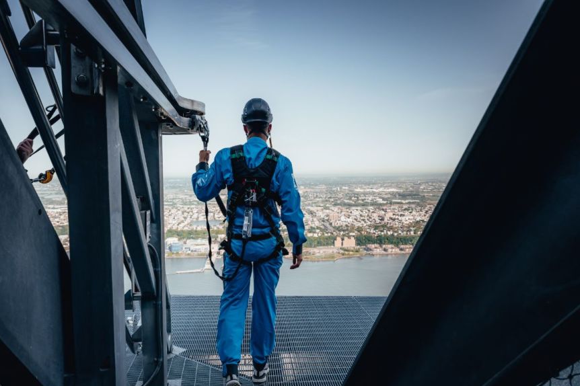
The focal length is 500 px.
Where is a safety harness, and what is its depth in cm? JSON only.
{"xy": [250, 200], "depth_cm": 286.1}
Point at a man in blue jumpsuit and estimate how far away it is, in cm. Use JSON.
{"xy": [251, 249], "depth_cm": 289.4}
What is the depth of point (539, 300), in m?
1.282
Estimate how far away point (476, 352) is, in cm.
140.7
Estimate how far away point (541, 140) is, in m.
1.275
